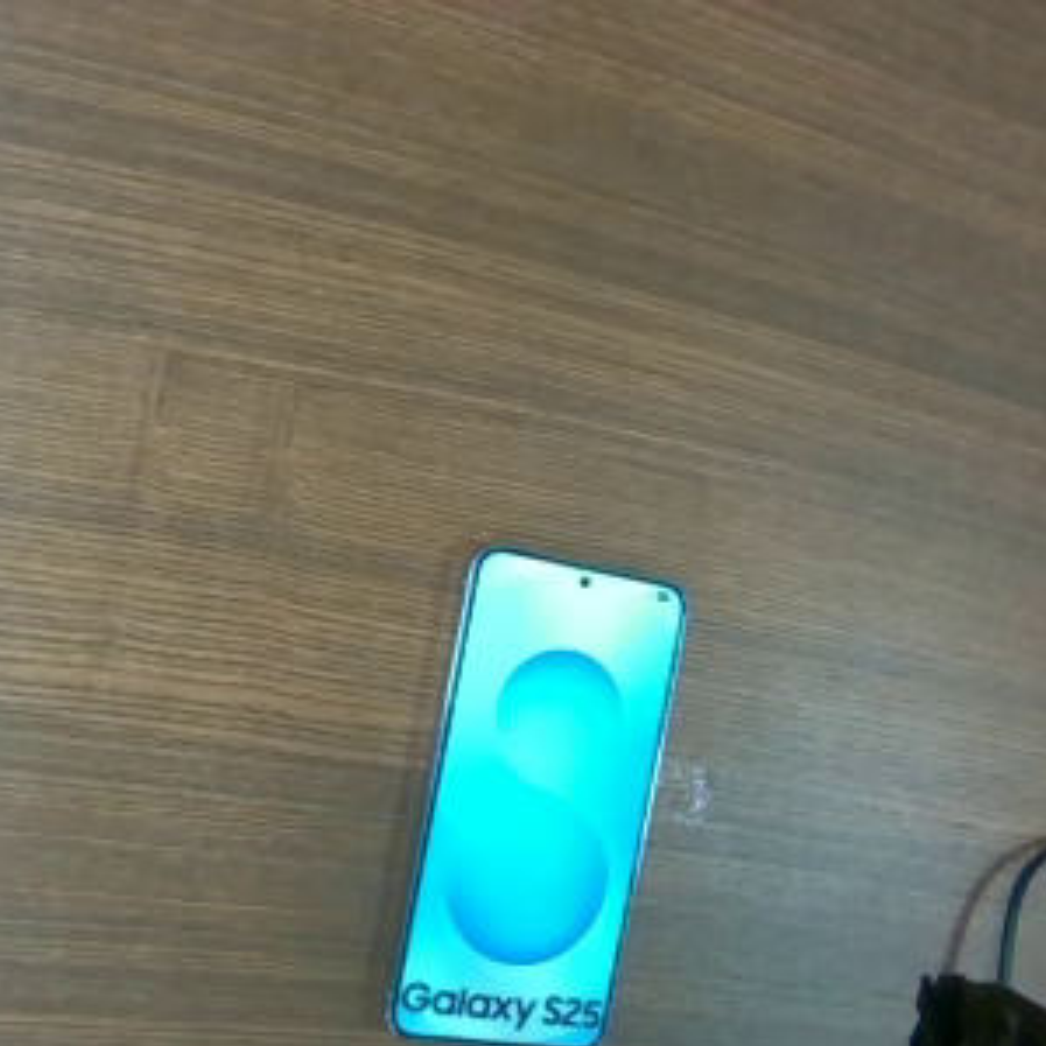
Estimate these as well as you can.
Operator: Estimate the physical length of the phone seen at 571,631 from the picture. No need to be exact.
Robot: Roughly 145mm.
